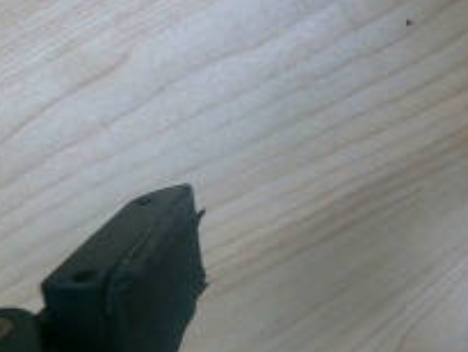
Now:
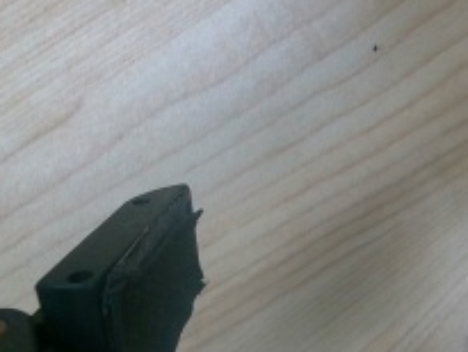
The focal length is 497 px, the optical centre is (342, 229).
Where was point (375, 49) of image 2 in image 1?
[408, 23]
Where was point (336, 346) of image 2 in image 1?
[352, 301]
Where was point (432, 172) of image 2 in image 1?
[454, 143]
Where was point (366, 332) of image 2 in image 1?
[381, 290]
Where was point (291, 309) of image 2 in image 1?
[311, 263]
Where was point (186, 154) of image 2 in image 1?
[222, 109]
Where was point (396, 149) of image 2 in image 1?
[421, 119]
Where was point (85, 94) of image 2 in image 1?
[132, 47]
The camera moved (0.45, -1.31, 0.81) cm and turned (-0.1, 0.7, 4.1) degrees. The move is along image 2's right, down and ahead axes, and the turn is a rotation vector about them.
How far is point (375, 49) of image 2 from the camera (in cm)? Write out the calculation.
In image 1: (408, 23)
Lens distortion: small
Without the rotation = (408, 23) rotated by (0.1, -0.7, -4.1) degrees = (387, 18)
Disparity in y = 18 − 49 = -31 px
Pixels from centre = 18 − 229 = -211 px
Depth = (focal length × move down − pixels from centre × move ahead) / disparity = (497 × (-1.31) − (-211) × 0.81) / (-31) = (-651.07 − (-170.91)) / (-31) = -480.16 / (-31) = 15.5 cm
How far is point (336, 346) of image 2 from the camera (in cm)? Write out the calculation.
In image 1: (352, 301)
Lens distortion: small
Without the rotation = (352, 301) rotated by (0.1, -0.7, -4.1) degrees = (351, 299)
Disparity in y = 299 − 346 = -47 px
Pixels from centre = 299 − 229 = 70 px
Depth = (focal length × move down − pixels from centre × move ahead) / disparity = (497 × (-1.31) − 70 × 0.81) / (-47) = (-651.07 − 56.7) / (-47) = -707.77 / (-47) = 15.1 cm
